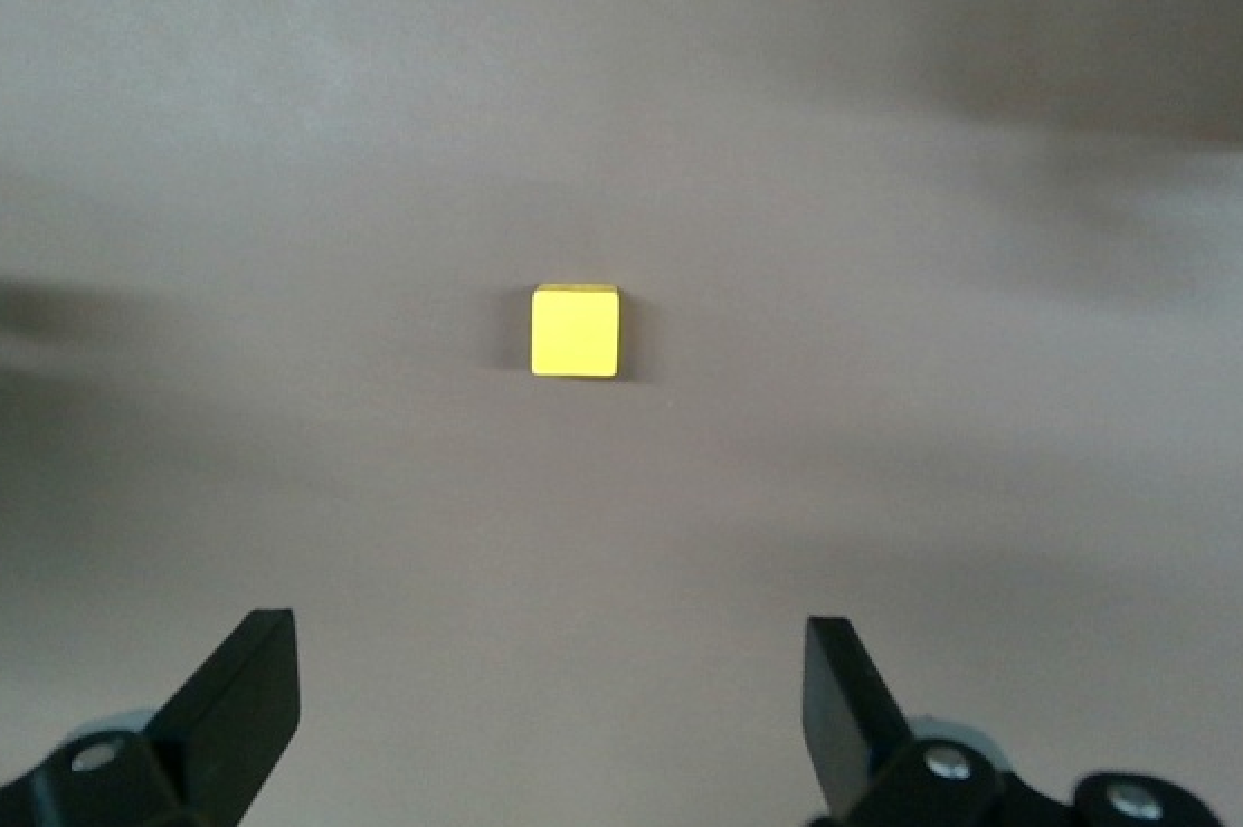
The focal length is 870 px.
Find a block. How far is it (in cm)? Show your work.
Position in the image: (577, 331)
Endpoints: (576, 284), (576, 378)
Size in pixels = 378 - 284 = 94 px
True size ≈ 5.4 cm
Depth = focal length · true size / size in pixels = 870 · 5.4 / 94 = 50.0 cm
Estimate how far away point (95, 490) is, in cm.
57.0
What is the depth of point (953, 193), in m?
0.53
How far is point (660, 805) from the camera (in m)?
0.59
